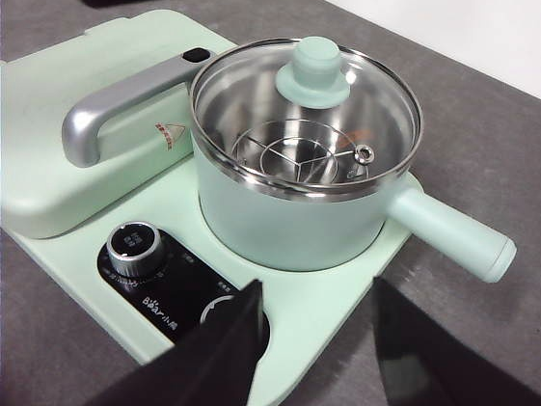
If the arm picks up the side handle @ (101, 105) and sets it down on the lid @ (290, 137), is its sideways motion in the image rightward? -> Yes.
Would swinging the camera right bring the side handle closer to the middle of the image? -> No.
